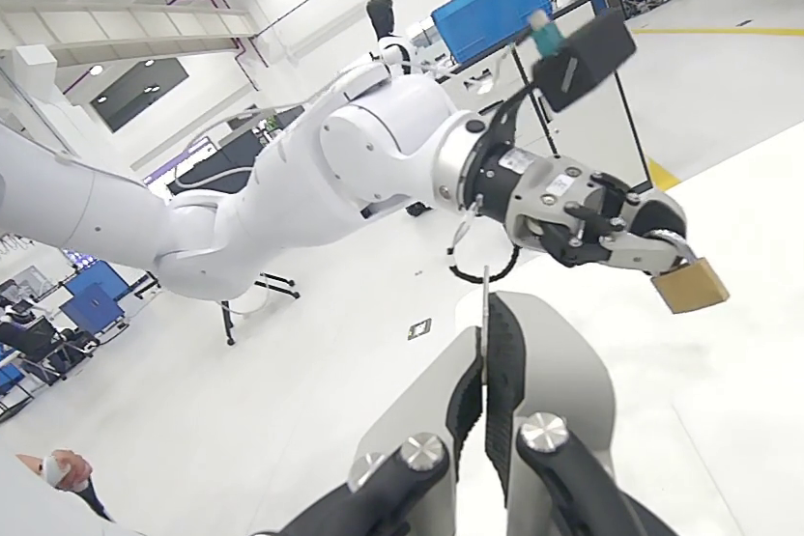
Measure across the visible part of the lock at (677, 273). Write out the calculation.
Physical span ≈ 3.5 cm
Opposite edges: (656, 288), (701, 258)
Span in the image = √((701 - 656)² + (288 - 258)²) = 54 px
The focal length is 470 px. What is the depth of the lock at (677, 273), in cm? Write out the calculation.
Depth = focal length · physical span / span in the image = 470 · 3.5 / 54 = 30.5 cm
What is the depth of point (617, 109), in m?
1.838
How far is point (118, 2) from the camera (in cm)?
517.5
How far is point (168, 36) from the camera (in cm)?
544.8
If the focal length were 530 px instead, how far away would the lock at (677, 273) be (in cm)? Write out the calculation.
Depth = focal length · physical span / span in the image = 530 · 3.5 / 54 = 34.4 cm
